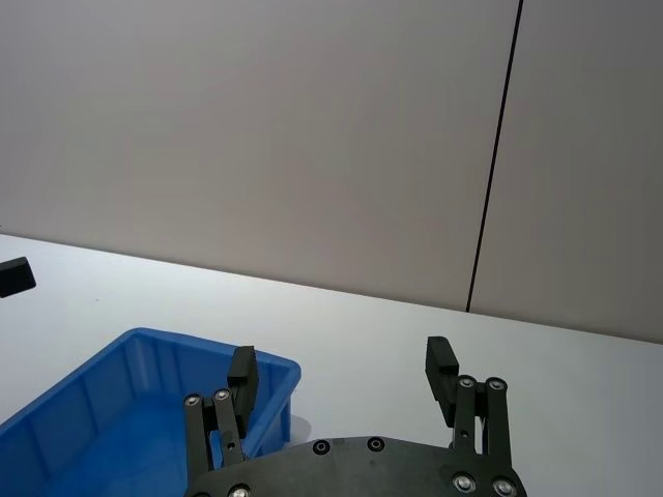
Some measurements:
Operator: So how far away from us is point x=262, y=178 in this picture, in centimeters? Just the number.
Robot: 58.3
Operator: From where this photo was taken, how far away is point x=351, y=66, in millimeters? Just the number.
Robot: 497
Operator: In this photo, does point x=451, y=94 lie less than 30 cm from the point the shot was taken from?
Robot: No
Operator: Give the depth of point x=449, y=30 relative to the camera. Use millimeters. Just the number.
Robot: 452
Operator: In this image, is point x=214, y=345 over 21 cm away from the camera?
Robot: Yes
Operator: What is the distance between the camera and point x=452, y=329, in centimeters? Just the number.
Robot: 52.3
